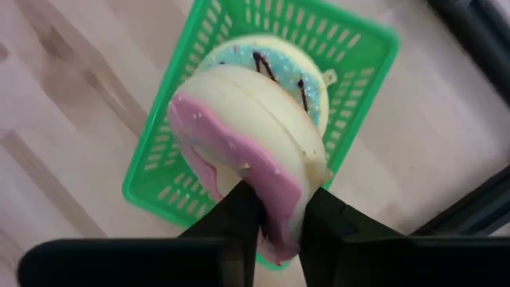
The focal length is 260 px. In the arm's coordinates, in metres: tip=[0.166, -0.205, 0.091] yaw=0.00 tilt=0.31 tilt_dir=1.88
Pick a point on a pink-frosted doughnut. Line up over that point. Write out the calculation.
Pink-frosted doughnut: pixel (248, 151)
Where the gripper would land: (278, 185)
Gap right in the image ≈ -0.009 m
Gap up in the image ≈ 0.017 m
Image right, in the arm's axes = (cos(yaw), sin(yaw)) = (cos(0.00), sin(0.00)) = (1.000, 0.000)
Image up, in the arm's axes = (-sin(yaw), cos(yaw)) = (0.000, 1.000)
Move = gap right * image right + gap up * image up = -0.009 * (1.000, 0.000) + 0.017 * (0.000, 1.000) = (-0.009, 0.017) m
Goal = tip + move = (0.166, -0.205) + (-0.009, 0.017) = (0.157, -0.188) m
Length of the move = sqrt((-0.009)^2 + 0.017^2) = 0.019 m
Lined up before the move (within 0.02 m)? 0.019 < 0.02, so yes
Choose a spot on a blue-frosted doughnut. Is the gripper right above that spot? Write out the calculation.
Blue-frosted doughnut: pixel (263, 59)
Where the gripper would land: (278, 185)
Gap right in the image ≈ -0.009 m
Gap up in the image ≈ 0.061 m
Image right, in the arm's axes = (cos(yaw), sin(yaw)) = (cos(0.00), sin(0.00)) = (1.000, 0.000)
Image up, in the arm's axes = (-sin(yaw), cos(yaw)) = (0.000, 1.000)
Move = gap right * image right + gap up * image up = -0.009 * (1.000, 0.000) + 0.061 * (0.000, 1.000) = (-0.009, 0.061) m
Goal = tip + move = (0.166, -0.205) + (-0.009, 0.061) = (0.157, -0.144) m
Length of the move = sqrt((-0.009)^2 + 0.061^2) = 0.062 m
Lined up (within 0.02 m)? 0.062 >= 0.02, so no
